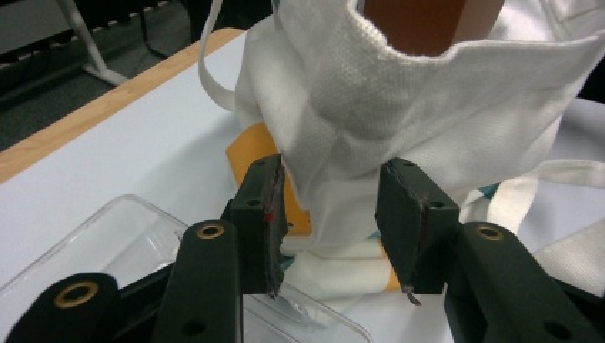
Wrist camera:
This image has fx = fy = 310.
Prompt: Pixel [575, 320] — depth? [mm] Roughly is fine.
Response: 48 mm.

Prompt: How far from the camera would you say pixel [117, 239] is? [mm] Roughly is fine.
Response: 244 mm.

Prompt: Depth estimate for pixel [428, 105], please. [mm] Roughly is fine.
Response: 103 mm.

